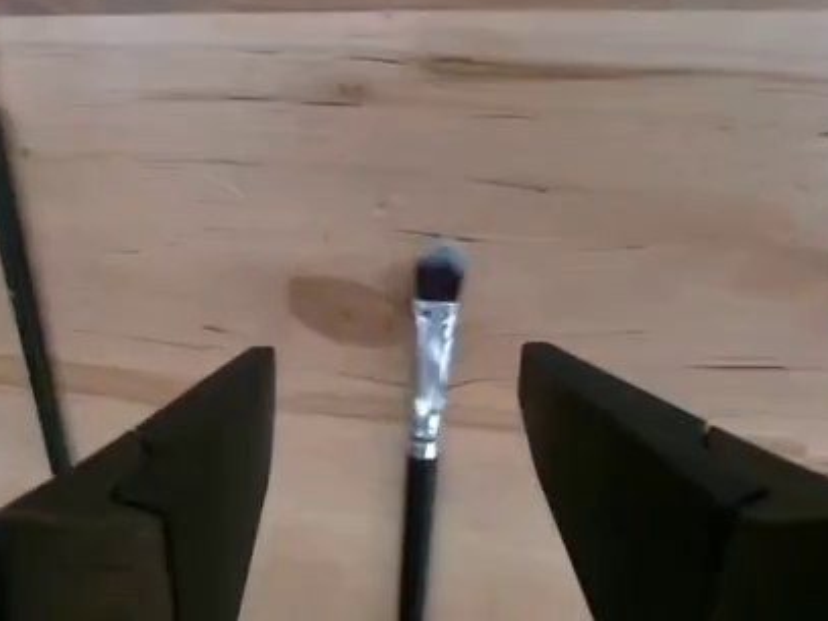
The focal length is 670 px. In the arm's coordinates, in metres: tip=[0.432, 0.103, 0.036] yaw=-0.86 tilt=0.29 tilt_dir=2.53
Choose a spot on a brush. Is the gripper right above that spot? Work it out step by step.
Brush: pixel (440, 267)
Spot straight below the gripper: (446, 269)
Offset right in the image: about -0.001 m
Offset up in the image: about 0.001 m
Image right, in the arm's axes = (cos(yaw), sin(yaw)) = (cos(-0.86), sin(-0.86)) = (0.652, -0.758)
Image up, in the arm's axes = (-sin(yaw), cos(yaw)) = (0.758, 0.652)
Move = offset right * image right + offset up * image up = -0.001 * (0.652, -0.758) + 0.001 * (0.758, 0.652) = (0.000, 0.001) m
New position = tip + move = (0.432, 0.103) + (0.000, 0.001) = (0.432, 0.104) m
Length of the move = sqrt(0.000^2 + 0.001^2) = 0.001 m
Lined up (within 0.02 m)? 0.001 < 0.02, so yes
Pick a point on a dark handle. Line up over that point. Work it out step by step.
Dark handle: pixel (422, 469)
Spot straight below the gripper: (446, 269)
Offset right in the image: about -0.002 m
Offset up in the image: about -0.054 m
Image right, in the arm's axes = (cos(yaw), sin(yaw)) = (cos(-0.86), sin(-0.86)) = (0.652, -0.758)
Image up, in the arm's axes = (-sin(yaw), cos(yaw)) = (0.758, 0.652)
Move = offset right * image right + offset up * image up = -0.002 * (0.652, -0.758) + (-0.054) * (0.758, 0.652) = (-0.042, -0.034) m
New position = tip + move = (0.432, 0.103) + (-0.042, -0.034) = (0.390, 0.069) m
Length of the move = sqrt((-0.042)^2 + (-0.034)^2) = 0.054 m
Already lined up (within 0.02 m)? 0.054 >= 0.02, so no
